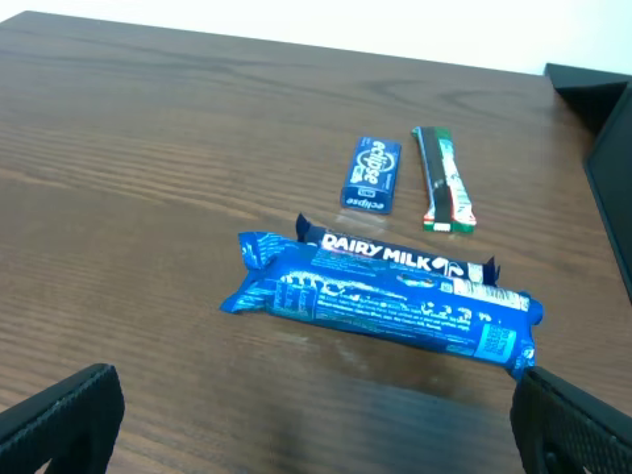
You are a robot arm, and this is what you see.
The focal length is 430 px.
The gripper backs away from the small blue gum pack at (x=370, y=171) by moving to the left.
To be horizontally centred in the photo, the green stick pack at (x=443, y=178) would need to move left.
